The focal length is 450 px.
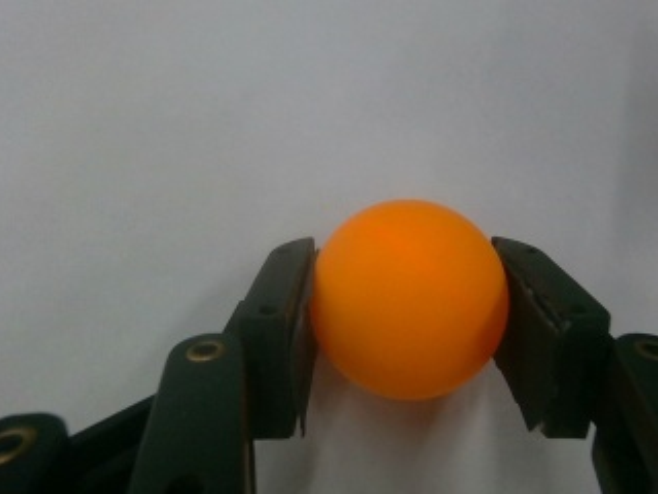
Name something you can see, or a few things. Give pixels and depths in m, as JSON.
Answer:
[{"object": "orange ball", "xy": [406, 299], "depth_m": 0.067}]

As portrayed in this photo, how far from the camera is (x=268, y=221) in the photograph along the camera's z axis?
12.7cm

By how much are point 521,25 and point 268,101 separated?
120mm

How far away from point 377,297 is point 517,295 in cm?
2.6

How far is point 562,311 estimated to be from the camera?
62 mm

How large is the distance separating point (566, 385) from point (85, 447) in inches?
2.72

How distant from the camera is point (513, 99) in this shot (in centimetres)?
16.2

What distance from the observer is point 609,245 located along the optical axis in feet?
0.428

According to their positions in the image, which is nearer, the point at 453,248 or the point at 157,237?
the point at 453,248

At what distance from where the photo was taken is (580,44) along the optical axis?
0.184 meters

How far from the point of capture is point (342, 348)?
7.4cm

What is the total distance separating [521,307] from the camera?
0.240 ft

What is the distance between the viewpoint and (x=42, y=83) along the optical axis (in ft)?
0.485

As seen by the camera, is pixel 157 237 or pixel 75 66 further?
pixel 75 66

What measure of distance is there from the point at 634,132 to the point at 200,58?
16.1 cm

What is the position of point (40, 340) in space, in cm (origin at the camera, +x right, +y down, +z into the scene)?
(-6.6, 2.1, 10.5)

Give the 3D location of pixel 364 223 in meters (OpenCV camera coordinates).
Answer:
(0.006, -0.004, 0.076)

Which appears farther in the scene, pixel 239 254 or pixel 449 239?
pixel 239 254
